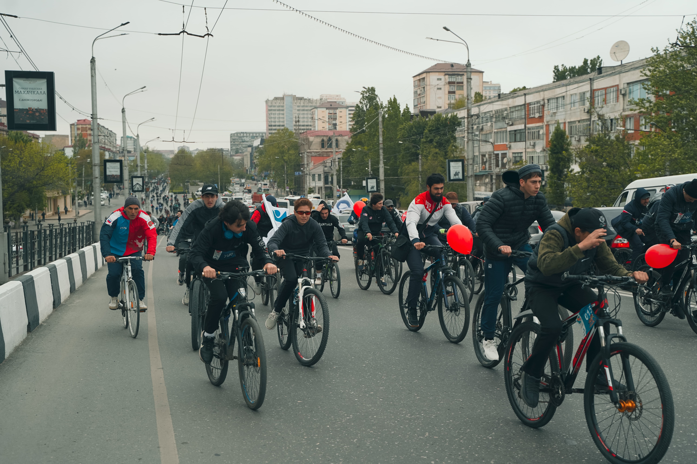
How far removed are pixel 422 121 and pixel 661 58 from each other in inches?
1945

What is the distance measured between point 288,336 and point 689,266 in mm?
4617

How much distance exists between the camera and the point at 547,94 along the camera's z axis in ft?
198

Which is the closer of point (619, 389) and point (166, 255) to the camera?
point (619, 389)

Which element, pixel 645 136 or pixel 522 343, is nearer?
pixel 522 343

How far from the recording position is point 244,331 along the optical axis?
17.3ft

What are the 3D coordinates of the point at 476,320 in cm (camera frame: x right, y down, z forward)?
(121, 84, 621)

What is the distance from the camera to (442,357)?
675cm

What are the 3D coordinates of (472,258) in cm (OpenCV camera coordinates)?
(217, 47, 1158)

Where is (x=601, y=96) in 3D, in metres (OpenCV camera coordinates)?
(20.27, -10.84, 52.59)

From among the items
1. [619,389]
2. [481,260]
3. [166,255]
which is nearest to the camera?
[619,389]

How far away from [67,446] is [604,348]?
138 inches

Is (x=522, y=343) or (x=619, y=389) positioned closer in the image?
(x=619, y=389)

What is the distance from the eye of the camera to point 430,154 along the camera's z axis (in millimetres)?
66375

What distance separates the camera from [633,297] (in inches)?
351

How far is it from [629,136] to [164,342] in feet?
126

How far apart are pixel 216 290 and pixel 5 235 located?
1107 centimetres

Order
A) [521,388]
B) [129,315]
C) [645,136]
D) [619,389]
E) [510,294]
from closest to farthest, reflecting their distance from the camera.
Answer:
[619,389]
[521,388]
[510,294]
[129,315]
[645,136]

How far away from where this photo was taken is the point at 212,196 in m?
9.19

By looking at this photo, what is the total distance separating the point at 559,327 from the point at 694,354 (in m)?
3.20

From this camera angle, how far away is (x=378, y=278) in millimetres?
12031

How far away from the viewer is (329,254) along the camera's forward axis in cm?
698

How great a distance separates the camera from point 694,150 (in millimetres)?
26609
